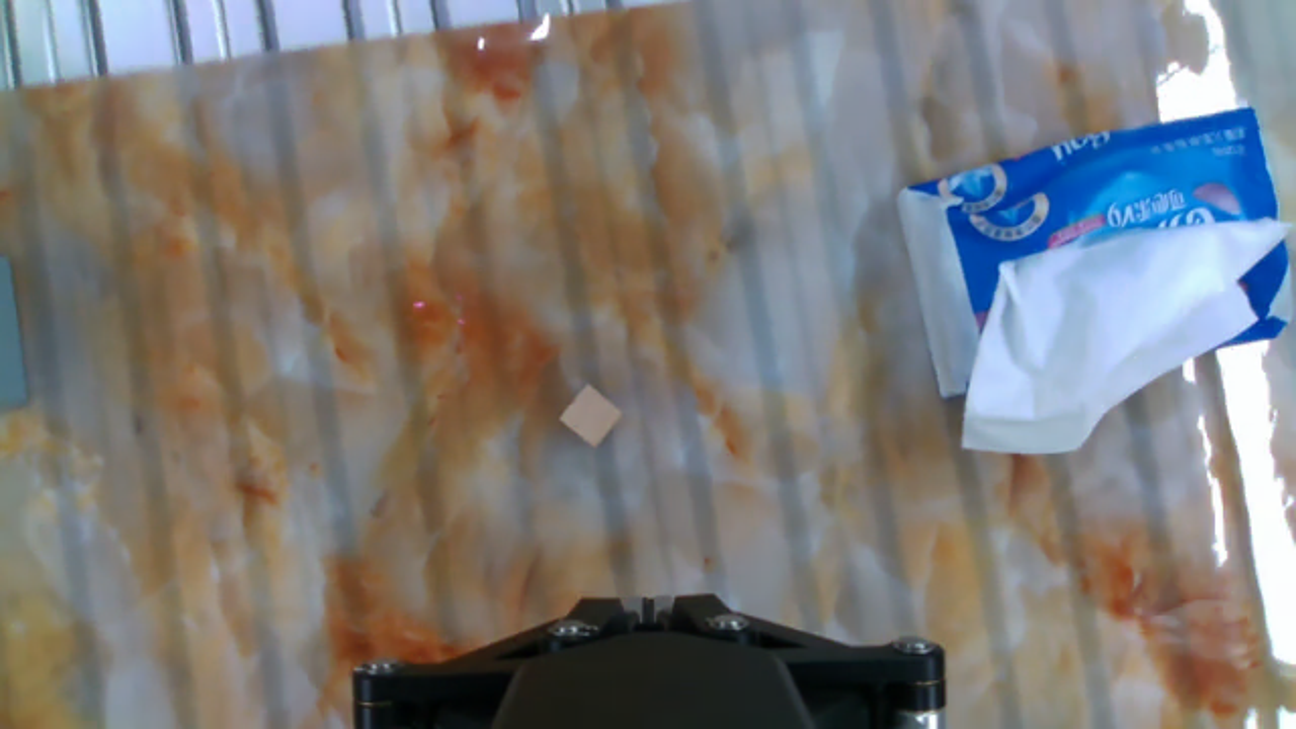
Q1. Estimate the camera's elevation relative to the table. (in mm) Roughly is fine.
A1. about 417 mm

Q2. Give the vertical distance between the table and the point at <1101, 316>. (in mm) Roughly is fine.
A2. about 52 mm

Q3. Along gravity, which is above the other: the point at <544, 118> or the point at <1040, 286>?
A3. the point at <1040, 286>

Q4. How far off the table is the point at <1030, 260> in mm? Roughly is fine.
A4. about 52 mm

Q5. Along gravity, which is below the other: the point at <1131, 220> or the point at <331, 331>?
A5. the point at <331, 331>

